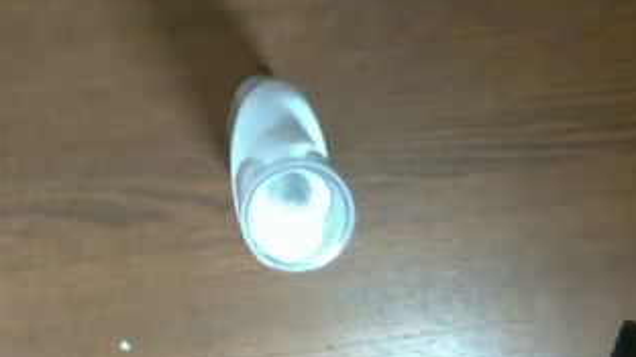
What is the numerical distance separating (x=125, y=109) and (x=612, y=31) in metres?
0.234

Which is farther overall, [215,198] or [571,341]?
[571,341]

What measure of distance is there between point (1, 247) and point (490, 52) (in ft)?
0.813

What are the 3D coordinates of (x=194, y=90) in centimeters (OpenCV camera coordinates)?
(-5.7, -4.0, 30.0)

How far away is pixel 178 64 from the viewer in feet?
0.972

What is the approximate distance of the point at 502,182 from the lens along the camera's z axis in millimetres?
332

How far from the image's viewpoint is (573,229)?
0.343m

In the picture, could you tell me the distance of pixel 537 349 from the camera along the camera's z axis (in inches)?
13.84

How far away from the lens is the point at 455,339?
1.127 ft

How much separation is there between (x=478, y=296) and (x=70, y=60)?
0.227 m

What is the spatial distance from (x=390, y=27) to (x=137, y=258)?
0.161 m

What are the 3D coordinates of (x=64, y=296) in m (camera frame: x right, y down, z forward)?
(-0.121, 0.056, 0.307)

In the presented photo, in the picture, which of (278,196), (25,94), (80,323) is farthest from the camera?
(80,323)

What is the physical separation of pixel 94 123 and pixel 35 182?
3.9 cm

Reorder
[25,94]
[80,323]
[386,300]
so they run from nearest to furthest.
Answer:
[25,94]
[80,323]
[386,300]

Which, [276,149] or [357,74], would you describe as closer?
[276,149]

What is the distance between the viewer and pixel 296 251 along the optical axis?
0.573 ft

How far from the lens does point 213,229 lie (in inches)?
12.32

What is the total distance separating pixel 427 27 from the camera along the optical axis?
0.312m

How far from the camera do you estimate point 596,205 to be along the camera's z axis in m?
0.342

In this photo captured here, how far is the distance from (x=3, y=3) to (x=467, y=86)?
0.716 ft

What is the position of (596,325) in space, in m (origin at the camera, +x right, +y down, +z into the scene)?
(0.139, 0.073, 0.354)

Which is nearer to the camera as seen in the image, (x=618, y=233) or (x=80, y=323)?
(x=80, y=323)
